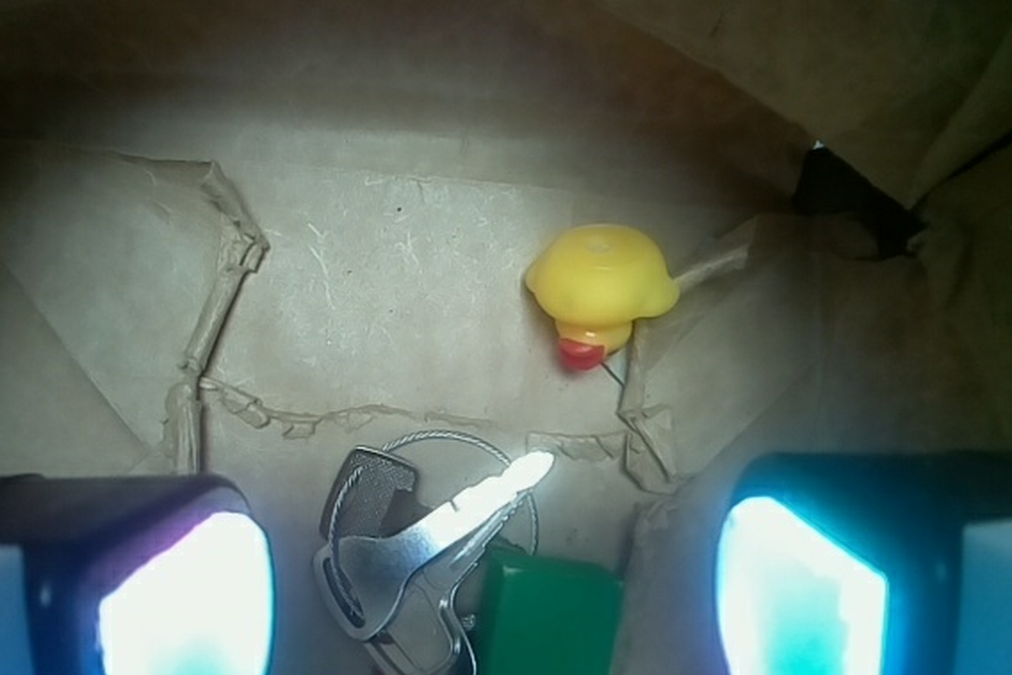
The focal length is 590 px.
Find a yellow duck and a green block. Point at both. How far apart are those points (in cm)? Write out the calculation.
Yellow duck: pixel (601, 275), depth ≈ 13.1 cm
Green block: pixel (544, 638), depth ≈ 12.9 cm
Difference across the image ≈ 8.2 cm
Depth difference = 13.1 − 12.9 = 0.2 cm
Distance = √(difference across the image² + depth difference²) = √(8.2² + 0.2²) = 8.2 cm
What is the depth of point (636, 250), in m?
0.135
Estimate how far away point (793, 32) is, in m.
0.090
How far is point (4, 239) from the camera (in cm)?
14.0
